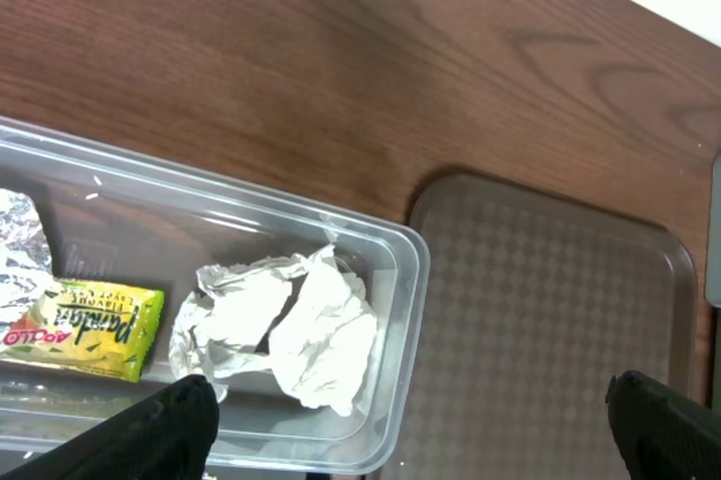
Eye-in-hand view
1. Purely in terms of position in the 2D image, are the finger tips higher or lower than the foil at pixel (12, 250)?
Lower
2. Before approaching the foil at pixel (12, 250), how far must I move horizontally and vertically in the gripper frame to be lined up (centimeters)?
Left 22.8 centimeters, then down 4.1 centimeters
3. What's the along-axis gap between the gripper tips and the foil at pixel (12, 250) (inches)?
5.9 inches
